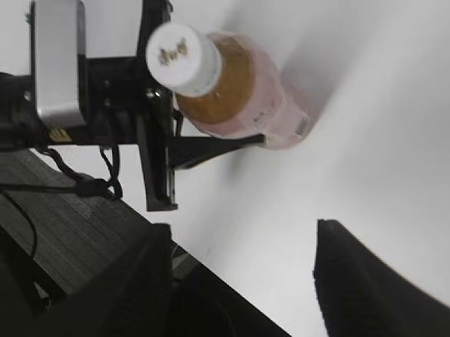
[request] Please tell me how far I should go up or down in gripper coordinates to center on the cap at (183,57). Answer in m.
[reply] Up 0.048 meters
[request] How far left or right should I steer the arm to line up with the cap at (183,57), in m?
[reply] Left 0.027 meters
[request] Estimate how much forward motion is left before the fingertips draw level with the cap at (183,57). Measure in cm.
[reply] 8.4 centimeters
